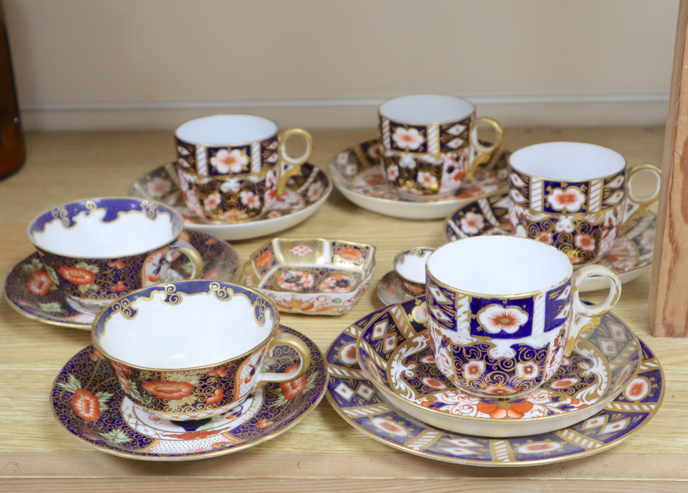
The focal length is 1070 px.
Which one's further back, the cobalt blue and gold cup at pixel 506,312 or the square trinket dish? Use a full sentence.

Of the cobalt blue and gold cup at pixel 506,312 and the square trinket dish, the more remote from the camera is the square trinket dish.

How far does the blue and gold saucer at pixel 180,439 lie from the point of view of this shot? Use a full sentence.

The estimated depth of the blue and gold saucer at pixel 180,439 from the camera is 519 mm.

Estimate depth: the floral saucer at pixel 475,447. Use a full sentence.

The floral saucer at pixel 475,447 has a depth from the camera of 505 mm.

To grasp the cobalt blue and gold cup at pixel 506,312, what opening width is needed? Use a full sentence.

The cobalt blue and gold cup at pixel 506,312 is approximately 97 mm in width.

